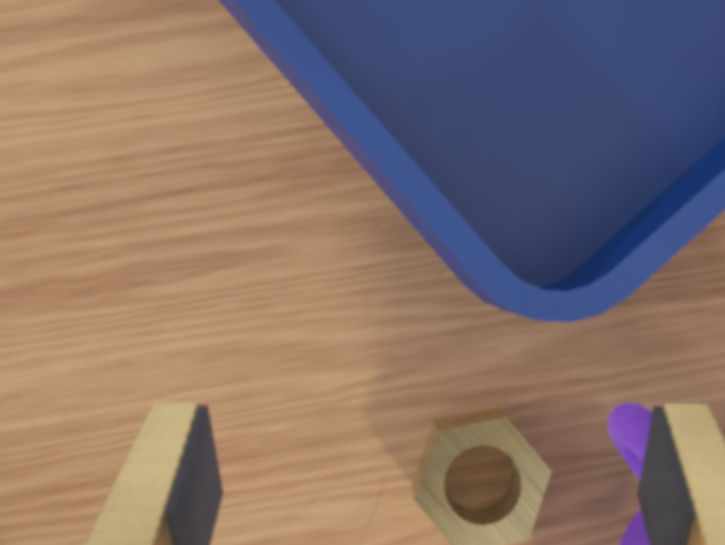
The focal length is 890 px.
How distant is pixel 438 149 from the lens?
250 mm

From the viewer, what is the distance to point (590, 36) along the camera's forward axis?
249mm

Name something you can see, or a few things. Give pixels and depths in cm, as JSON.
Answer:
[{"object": "nut", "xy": [496, 515], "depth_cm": 24.0}]

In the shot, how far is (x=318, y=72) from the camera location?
207 mm

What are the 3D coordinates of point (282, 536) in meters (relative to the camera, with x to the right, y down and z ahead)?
(-0.021, 0.072, 0.254)

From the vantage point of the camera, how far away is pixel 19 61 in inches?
10.10

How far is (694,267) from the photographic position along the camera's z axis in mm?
251

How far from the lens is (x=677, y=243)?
20.4cm

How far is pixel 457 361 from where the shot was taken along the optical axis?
0.253 metres

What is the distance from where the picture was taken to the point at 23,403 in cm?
25.6

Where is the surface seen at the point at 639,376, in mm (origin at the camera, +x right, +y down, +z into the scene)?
(79, 30, 251)
